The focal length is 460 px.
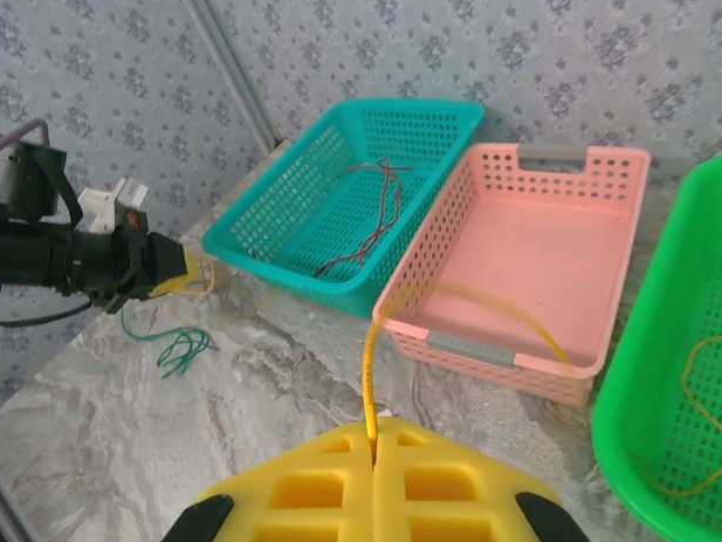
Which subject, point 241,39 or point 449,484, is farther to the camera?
point 241,39

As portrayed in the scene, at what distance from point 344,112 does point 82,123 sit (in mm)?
408

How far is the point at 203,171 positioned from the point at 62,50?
0.291 metres

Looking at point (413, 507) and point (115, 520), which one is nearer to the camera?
point (413, 507)

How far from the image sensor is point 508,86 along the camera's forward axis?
0.600 metres

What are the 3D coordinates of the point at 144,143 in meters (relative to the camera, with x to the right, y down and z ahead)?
(-0.375, -0.221, 0.793)

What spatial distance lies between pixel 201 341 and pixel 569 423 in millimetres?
459

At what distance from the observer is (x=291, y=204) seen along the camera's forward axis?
68.7 cm

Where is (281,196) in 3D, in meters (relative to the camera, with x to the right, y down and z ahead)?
(-0.116, -0.110, 0.670)

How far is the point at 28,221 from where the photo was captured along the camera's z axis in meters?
0.379

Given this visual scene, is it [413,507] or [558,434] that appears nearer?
[413,507]

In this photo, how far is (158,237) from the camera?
1.566 feet

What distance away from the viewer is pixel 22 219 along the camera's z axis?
1.220ft

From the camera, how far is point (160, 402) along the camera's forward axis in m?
0.571

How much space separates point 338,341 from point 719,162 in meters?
0.431

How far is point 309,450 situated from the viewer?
0.257 feet

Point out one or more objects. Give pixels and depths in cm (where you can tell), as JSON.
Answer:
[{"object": "pink basket", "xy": [542, 240], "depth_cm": 55.0}, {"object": "yellow cable", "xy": [369, 363]}, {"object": "green basket", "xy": [647, 340], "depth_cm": 34.1}]

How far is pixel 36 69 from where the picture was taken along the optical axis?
2.129 ft
